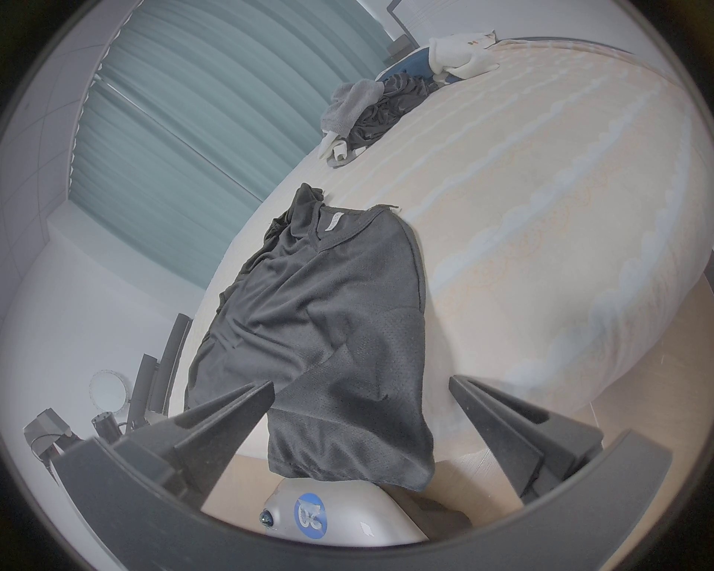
What is the distance between the spot at pixel (475, 153) and the spot at pixel (232, 203), measured point to point? Report lengths in metres. Answer: 2.010 m or so.
the spot at pixel (475, 153) further from lens than the spot at pixel (435, 132)
True or false? Answer: False
which one closer to camera, the spot at pixel (232, 203) or the spot at pixel (326, 180)? Answer: The spot at pixel (326, 180), it seems.
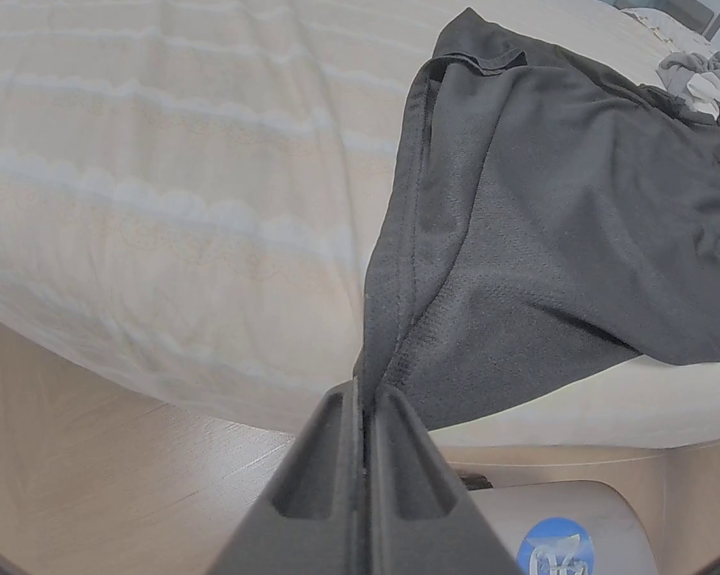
What is the distance between the spot at pixel (566, 80) and the spot at pixel (172, 173), measured point to point? Report lengths in metres. Answer: 0.361 m or so.
the spot at pixel (450, 417) further from lens than the spot at pixel (555, 422)
True or false? Answer: False
which one closer to camera, the spot at pixel (172, 173) or the spot at pixel (299, 74)? Answer: The spot at pixel (172, 173), it seems.
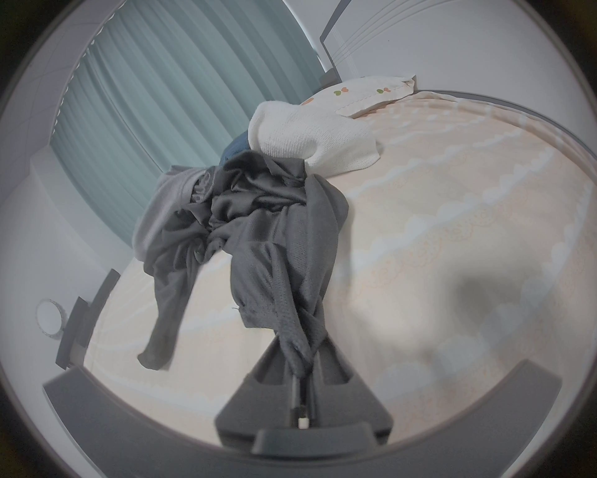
What is the distance between the spot at pixel (399, 114) and the spot at pixel (416, 261), measured point to point? Report lengths in metres. Answer: 0.391 m or so.
the spot at pixel (174, 145) further from lens than the spot at pixel (178, 296)
True or false? Answer: True
which one closer to camera, the spot at pixel (416, 261) or the spot at pixel (251, 104)? Answer: The spot at pixel (416, 261), it seems.
